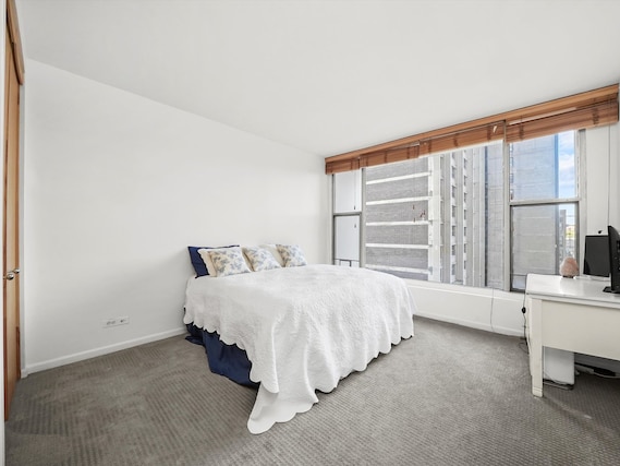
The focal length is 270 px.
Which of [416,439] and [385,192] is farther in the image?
[385,192]

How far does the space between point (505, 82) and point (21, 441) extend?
423 centimetres

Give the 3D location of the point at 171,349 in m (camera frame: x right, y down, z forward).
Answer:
(-1.34, 1.14, 2.75)

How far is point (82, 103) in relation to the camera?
8.53 feet

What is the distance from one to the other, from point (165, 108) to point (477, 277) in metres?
4.28

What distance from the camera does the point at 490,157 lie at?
3.35m

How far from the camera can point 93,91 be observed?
2657mm

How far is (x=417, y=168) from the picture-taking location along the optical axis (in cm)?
411

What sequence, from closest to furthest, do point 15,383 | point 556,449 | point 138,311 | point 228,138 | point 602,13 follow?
point 556,449 → point 602,13 → point 15,383 → point 138,311 → point 228,138

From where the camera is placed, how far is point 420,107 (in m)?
2.94

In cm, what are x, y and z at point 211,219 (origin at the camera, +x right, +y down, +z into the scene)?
(-120, -16, 346)

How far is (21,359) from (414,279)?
13.6 feet

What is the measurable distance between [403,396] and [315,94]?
2.73 m

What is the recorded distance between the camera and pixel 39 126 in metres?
2.41

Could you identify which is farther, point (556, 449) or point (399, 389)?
point (399, 389)

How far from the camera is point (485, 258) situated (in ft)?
11.1

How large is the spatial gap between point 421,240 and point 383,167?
4.48ft

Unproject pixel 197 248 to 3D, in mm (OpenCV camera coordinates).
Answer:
(-1273, 177, 3221)

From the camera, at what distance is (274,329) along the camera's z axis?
1.78 m

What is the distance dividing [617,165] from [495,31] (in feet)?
6.11

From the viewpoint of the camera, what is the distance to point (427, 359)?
2.41 metres

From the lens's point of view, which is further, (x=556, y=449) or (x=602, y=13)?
(x=602, y=13)

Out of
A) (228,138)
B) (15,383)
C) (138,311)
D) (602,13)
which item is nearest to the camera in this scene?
(602,13)
